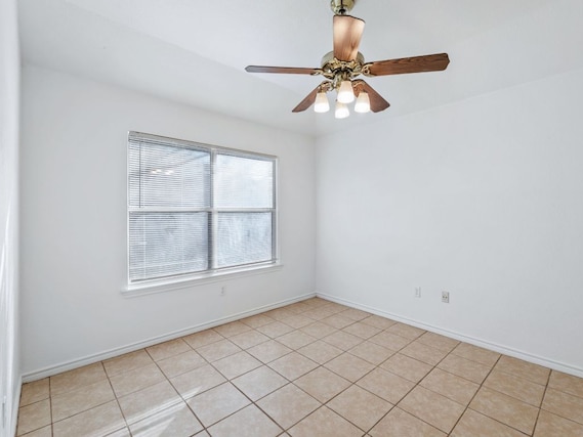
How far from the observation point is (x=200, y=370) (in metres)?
2.56

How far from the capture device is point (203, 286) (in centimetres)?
341

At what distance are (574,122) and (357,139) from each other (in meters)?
2.24

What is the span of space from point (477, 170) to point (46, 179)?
3.96 meters

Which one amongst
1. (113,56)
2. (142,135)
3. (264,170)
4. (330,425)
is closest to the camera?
(330,425)

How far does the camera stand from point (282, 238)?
166 inches

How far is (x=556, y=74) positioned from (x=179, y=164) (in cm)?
366

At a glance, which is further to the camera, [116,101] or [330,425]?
[116,101]

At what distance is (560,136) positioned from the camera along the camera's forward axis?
244 centimetres

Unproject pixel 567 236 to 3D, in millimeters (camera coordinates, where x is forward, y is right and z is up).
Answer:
(2422, 2357, -158)

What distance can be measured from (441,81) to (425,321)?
261 centimetres

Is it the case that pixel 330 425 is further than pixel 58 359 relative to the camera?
No

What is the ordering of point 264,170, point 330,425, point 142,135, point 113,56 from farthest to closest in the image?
point 264,170
point 142,135
point 113,56
point 330,425

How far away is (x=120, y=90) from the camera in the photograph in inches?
111

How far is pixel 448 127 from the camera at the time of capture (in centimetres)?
314

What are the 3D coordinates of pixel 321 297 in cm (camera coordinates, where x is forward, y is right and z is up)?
(458, 48, -124)

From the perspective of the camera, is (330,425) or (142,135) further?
(142,135)

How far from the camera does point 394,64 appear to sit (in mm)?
1712

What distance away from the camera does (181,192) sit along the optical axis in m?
3.28

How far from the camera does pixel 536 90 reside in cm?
255

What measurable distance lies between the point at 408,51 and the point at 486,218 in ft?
5.82

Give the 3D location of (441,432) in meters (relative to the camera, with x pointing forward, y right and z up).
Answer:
(1.82, 0.95, -1.35)

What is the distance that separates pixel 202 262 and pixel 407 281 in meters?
2.47
